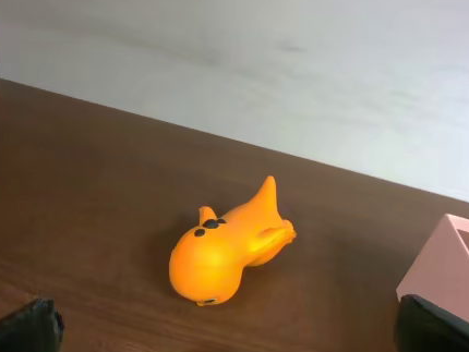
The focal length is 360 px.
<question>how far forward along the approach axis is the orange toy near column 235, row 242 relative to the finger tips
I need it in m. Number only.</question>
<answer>0.178</answer>
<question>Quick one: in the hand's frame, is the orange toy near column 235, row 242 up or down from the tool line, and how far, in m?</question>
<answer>0.098 down</answer>
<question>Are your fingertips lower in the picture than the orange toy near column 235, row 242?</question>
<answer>yes</answer>
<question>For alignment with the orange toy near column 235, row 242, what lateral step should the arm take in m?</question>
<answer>0.004 to the right</answer>
